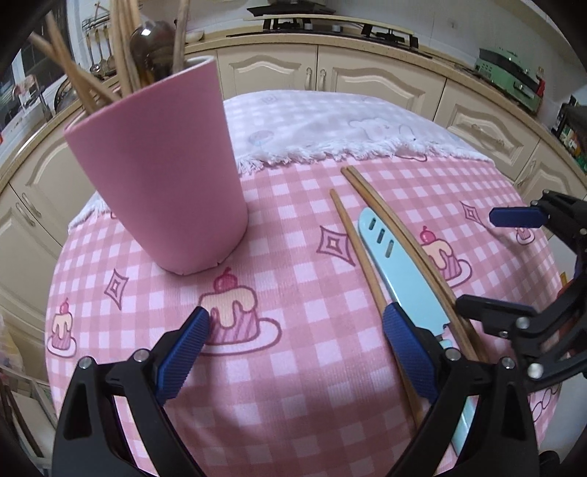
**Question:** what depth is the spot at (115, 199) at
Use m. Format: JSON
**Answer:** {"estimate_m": 0.076}

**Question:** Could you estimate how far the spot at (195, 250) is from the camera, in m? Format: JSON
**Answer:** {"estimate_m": 0.118}

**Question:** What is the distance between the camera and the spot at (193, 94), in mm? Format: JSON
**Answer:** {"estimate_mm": 63}

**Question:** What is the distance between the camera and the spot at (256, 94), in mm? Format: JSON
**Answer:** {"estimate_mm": 286}

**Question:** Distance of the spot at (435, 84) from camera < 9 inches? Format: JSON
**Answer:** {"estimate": false}

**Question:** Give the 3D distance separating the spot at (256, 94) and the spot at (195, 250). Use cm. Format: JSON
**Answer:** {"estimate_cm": 28.8}

